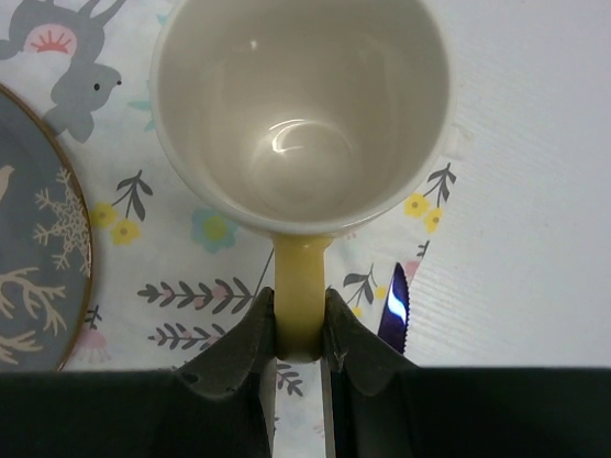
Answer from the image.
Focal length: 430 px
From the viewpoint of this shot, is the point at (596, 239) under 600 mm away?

Yes.

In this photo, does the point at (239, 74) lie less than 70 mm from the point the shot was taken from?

No.

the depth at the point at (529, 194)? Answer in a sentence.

It's 250 mm away.

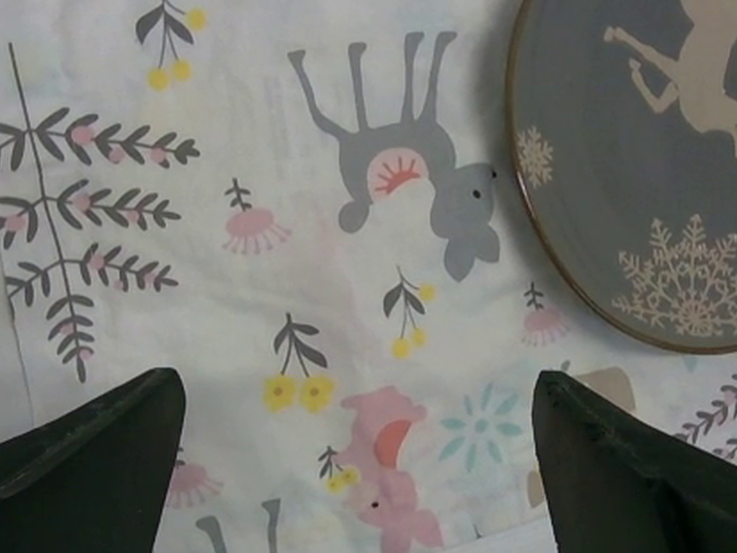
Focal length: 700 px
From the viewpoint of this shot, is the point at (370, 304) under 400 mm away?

Yes.

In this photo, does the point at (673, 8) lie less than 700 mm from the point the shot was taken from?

Yes.

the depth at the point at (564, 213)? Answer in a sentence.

It's 296 mm away.

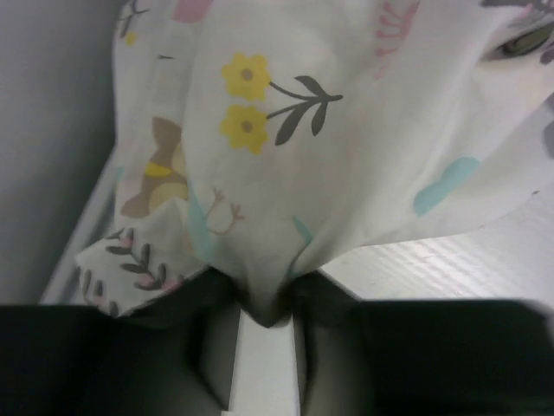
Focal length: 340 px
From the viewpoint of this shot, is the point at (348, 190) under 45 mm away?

No.

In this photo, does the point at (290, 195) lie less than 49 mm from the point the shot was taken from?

No.

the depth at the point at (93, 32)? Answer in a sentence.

It's 160 mm away.

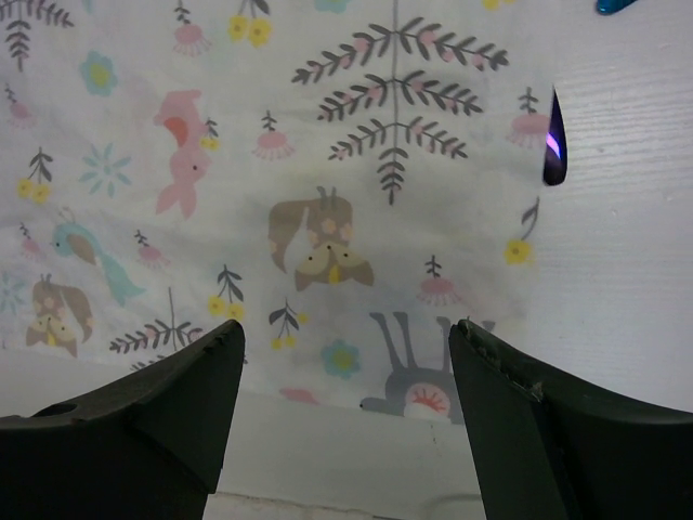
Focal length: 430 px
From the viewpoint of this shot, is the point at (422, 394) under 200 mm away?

No.

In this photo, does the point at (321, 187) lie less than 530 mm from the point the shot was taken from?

Yes.

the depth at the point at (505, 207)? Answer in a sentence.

It's 226 mm away.

